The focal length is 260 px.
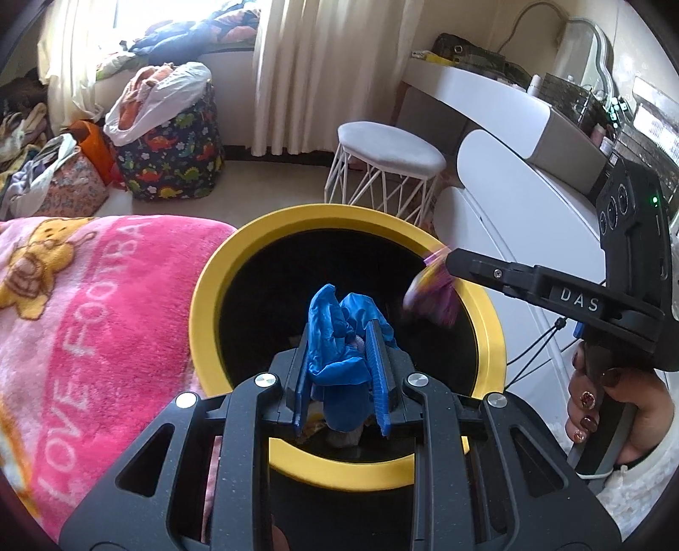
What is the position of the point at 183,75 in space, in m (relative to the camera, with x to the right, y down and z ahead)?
(-0.604, -0.750, 0.658)

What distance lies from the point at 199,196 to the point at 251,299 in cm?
105.6

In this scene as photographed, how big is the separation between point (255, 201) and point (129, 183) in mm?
641

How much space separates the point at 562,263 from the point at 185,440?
51.2cm

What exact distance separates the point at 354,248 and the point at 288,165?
1195mm

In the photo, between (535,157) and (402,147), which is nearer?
(535,157)

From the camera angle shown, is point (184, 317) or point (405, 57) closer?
point (184, 317)

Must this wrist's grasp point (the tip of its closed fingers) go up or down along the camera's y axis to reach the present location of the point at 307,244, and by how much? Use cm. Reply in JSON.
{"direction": "up", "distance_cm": 6.2}

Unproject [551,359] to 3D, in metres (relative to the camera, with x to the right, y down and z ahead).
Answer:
(0.377, 0.160, 0.332)

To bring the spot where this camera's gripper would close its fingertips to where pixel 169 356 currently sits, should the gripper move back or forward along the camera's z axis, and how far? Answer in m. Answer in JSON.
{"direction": "forward", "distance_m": 0.037}

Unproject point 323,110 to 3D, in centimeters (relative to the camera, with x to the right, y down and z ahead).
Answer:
(-7.9, -75.9, 108.2)

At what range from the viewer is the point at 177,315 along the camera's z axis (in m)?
0.193

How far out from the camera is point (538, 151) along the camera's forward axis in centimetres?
37.7

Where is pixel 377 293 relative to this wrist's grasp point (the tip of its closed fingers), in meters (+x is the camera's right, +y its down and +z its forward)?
(0.048, -0.005, 0.197)

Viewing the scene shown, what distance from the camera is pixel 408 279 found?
0.303 meters

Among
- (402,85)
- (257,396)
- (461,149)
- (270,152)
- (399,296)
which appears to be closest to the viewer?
(257,396)

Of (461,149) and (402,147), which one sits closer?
(461,149)

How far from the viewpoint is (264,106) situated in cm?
95.5

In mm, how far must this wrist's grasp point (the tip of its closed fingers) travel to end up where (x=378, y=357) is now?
43

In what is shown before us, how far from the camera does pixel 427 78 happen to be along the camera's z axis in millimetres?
786

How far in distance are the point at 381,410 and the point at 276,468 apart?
89 millimetres

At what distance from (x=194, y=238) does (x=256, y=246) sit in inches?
3.52

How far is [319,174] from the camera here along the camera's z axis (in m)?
1.325

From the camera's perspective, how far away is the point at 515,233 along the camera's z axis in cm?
44.9

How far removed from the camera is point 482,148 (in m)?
0.543

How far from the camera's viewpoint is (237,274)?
8.32 inches

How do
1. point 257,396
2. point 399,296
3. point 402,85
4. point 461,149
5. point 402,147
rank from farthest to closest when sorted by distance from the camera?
1. point 402,85
2. point 402,147
3. point 461,149
4. point 399,296
5. point 257,396
